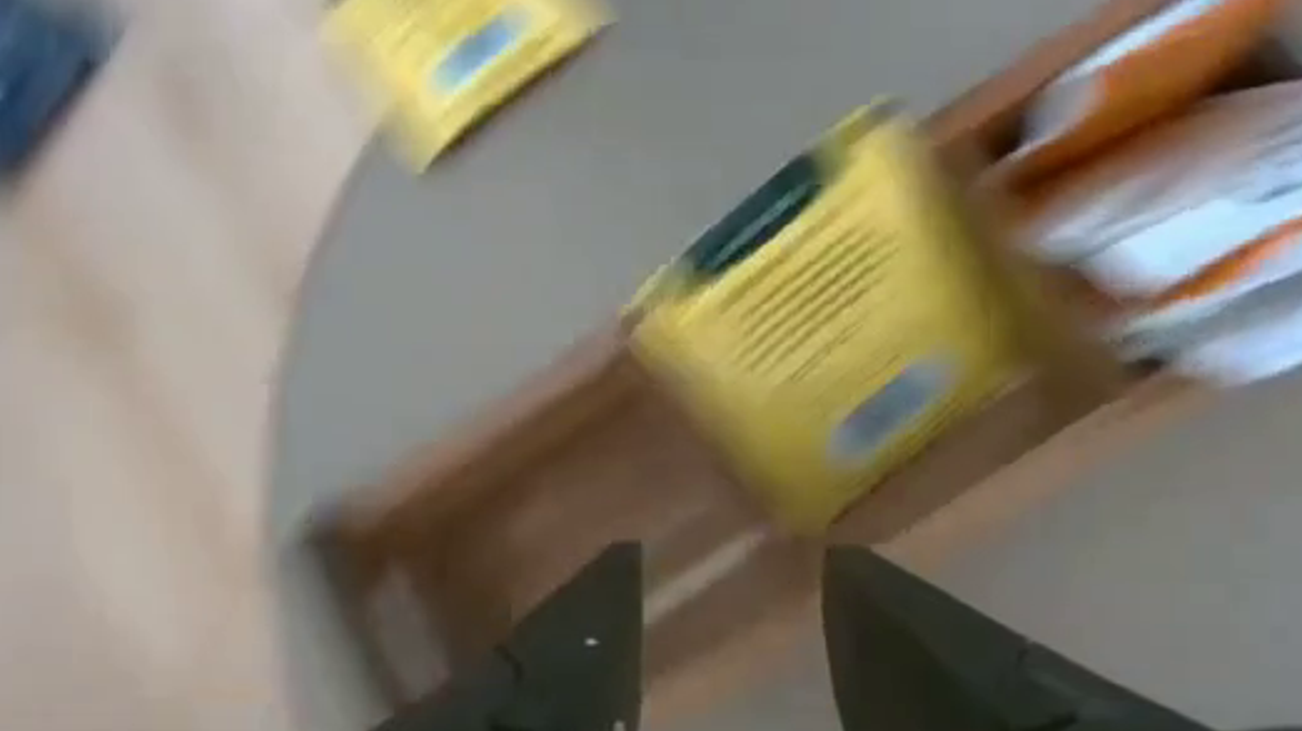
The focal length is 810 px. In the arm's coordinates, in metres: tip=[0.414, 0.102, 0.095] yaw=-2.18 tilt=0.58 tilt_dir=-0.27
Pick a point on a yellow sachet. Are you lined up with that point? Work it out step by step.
Yellow sachet: at (834, 325)
Spot straight below the gripper: (779, 580)
Gap right in the image ≈ 0.013 m
Gap up in the image ≈ 0.054 m
Image right, in the arm's axes = (cos(yaw), sin(yaw)) = (cos(-2.18), sin(-2.18)) = (-0.572, -0.820)
Image up, in the arm's axes = (-sin(yaw), cos(yaw)) = (0.820, -0.572)
Move = gap right * image right + gap up * image up = 0.013 * (-0.572, -0.820) + 0.054 * (0.820, -0.572) = (0.037, -0.042) m
New position = tip + move = (0.414, 0.102) + (0.037, -0.042) = (0.451, 0.060) m
Length of the move = sqrt(0.037^2 + (-0.042)^2) = 0.056 m
Lined up (within 0.02 m)? 0.056 >= 0.02, so no
